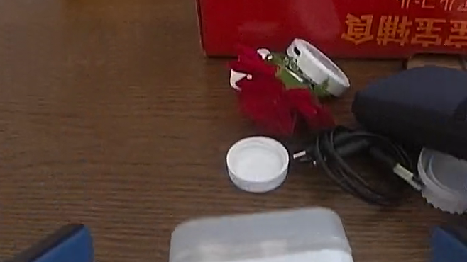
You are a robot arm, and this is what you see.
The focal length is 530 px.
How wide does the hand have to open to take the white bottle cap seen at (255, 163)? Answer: The white bottle cap seen at (255, 163) measures 3 centimetres across.
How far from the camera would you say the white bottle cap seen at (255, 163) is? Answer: The distance from the camera to the white bottle cap seen at (255, 163) is 26 centimetres.
